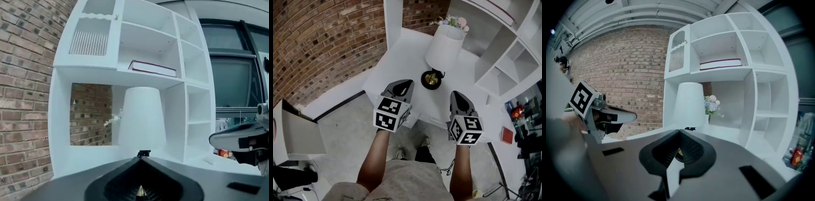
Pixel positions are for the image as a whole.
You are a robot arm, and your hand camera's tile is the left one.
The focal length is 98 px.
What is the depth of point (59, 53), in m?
0.341
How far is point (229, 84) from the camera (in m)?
1.018
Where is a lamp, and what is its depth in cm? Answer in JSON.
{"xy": [140, 118], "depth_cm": 25.1}
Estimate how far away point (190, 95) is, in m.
0.813
